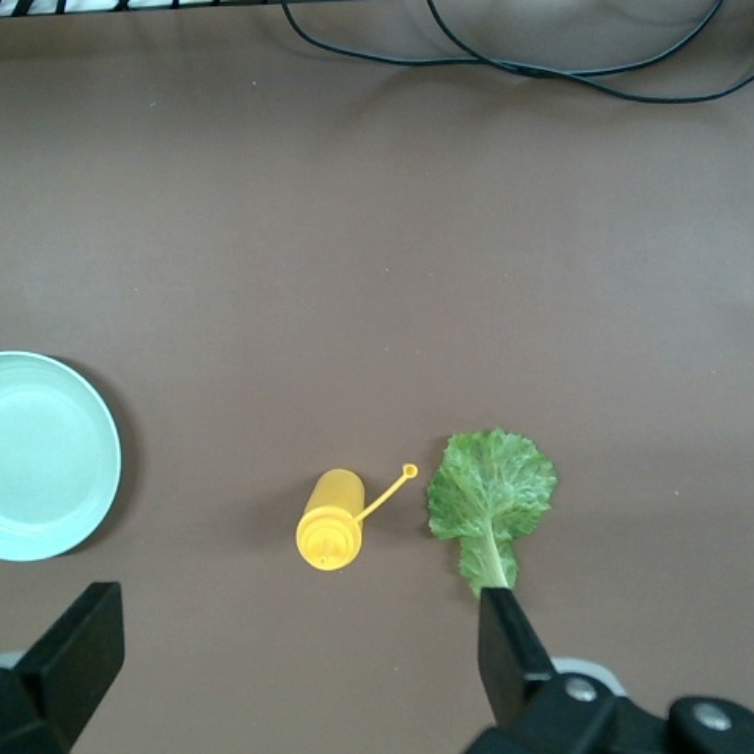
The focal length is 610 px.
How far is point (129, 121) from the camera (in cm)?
56.7
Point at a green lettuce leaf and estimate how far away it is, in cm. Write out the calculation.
Location: (490, 487)
Opposite edges: (458, 564), (516, 435)
Size in the image = √((516 − 458)² + (564 − 435)²) = 141 px
Actual size ≈ 13.1 cm
Distance = focal length × actual size ÷ size in the image = 610 × 13.1 ÷ 141 = 56.7 cm
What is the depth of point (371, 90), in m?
0.556
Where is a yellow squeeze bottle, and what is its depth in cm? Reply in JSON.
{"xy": [330, 527], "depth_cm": 42.9}
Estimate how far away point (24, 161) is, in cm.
57.3
